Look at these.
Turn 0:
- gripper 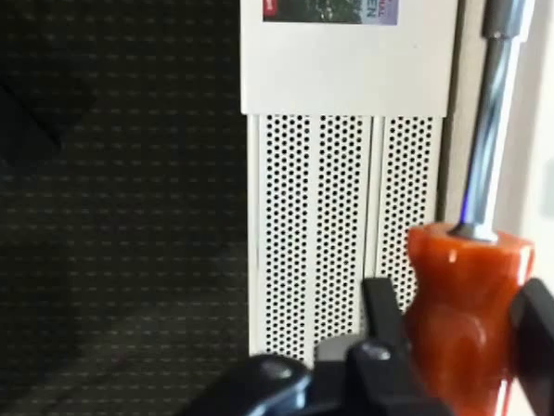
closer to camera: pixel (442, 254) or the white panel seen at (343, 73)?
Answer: pixel (442, 254)
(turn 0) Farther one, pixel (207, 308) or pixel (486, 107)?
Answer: pixel (207, 308)
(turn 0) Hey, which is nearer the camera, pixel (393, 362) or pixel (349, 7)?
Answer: pixel (393, 362)
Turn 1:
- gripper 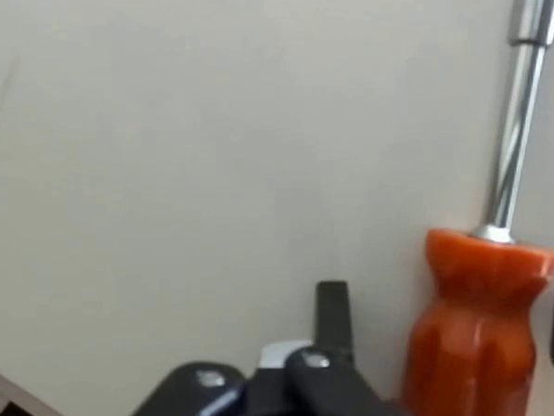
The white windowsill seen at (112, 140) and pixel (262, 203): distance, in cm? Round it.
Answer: 4
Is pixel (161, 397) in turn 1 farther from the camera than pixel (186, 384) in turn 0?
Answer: No
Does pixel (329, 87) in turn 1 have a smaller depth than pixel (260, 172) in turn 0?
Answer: Yes
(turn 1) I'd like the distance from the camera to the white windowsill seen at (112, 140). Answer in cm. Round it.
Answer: 17
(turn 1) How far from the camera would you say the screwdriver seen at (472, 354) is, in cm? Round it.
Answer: 15
